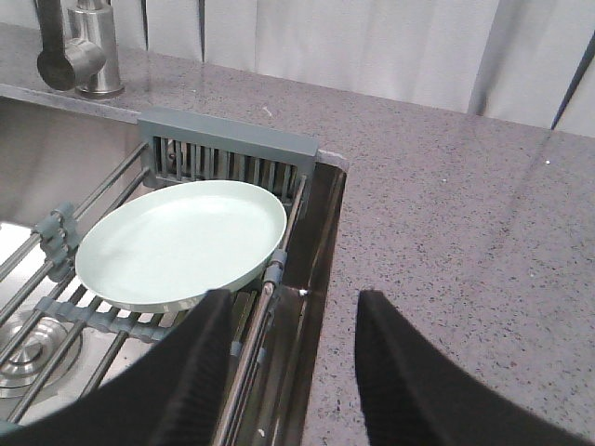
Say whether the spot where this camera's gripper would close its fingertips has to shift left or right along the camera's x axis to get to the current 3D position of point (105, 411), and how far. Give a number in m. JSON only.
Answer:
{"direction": "left", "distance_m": 0.027}

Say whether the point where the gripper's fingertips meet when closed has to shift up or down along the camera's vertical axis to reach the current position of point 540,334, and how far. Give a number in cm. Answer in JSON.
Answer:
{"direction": "down", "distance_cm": 5.5}

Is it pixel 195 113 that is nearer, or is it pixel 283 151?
pixel 283 151

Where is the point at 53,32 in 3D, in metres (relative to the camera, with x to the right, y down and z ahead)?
(-0.226, -0.162, 0.434)

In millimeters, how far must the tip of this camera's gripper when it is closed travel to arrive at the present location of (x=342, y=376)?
168

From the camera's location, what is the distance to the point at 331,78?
0.627 meters

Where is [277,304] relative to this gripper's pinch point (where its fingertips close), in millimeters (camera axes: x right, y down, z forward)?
(-14, 43, 227)

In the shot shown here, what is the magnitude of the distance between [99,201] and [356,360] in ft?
1.363

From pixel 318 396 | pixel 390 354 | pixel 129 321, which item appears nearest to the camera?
pixel 390 354

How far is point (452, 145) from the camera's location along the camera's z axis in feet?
1.756

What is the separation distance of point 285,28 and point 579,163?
390 millimetres

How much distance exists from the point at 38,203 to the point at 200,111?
223 millimetres

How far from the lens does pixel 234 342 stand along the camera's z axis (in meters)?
0.316

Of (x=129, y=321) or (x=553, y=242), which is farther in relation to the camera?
(x=553, y=242)

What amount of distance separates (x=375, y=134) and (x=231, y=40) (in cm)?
23.9

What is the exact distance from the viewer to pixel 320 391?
0.865 feet

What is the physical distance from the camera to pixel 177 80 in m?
0.585

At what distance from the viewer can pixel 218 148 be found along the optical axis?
489mm

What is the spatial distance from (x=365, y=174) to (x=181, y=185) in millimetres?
190

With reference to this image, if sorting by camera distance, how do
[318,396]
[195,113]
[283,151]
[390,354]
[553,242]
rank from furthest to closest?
1. [195,113]
2. [283,151]
3. [553,242]
4. [318,396]
5. [390,354]

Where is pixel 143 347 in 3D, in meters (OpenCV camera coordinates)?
(-0.119, 0.108, 0.361)

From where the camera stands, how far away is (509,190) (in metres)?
0.468

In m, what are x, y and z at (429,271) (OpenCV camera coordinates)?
(0.102, 0.049, 0.354)

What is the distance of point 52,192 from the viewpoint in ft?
1.791

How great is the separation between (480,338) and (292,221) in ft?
0.612

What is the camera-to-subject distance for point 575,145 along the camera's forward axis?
1.882 ft

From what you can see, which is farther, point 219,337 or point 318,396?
point 318,396
